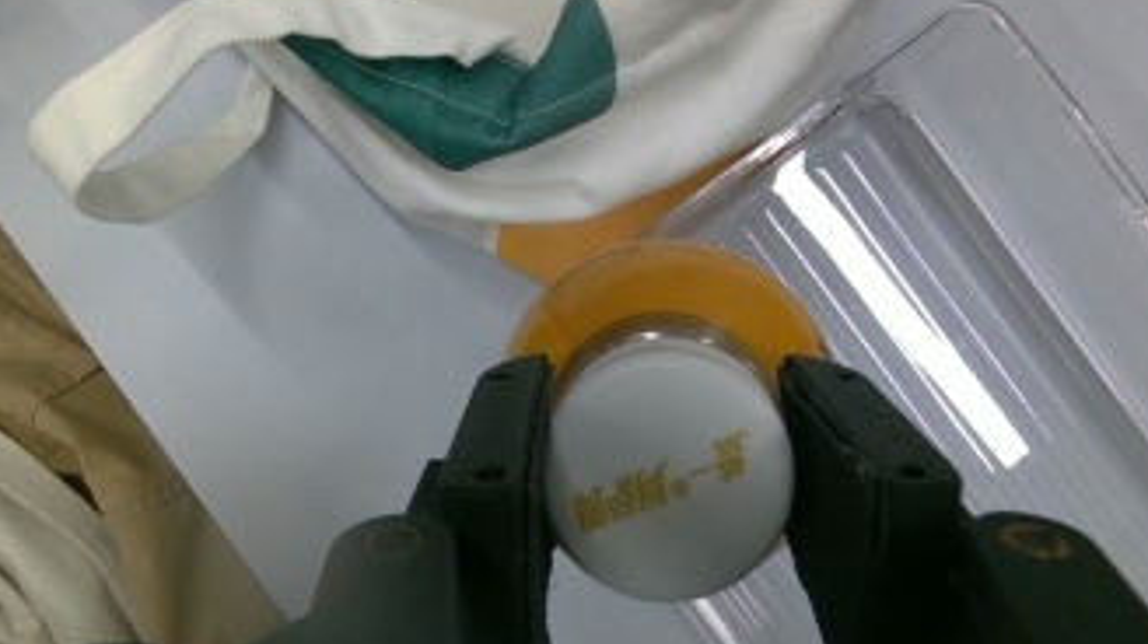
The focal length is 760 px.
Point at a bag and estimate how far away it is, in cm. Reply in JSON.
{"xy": [512, 110], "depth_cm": 19.5}
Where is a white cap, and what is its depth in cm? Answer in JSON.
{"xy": [666, 449], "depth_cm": 8.7}
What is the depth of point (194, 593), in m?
0.398
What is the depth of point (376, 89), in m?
0.200
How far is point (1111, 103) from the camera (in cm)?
25.6
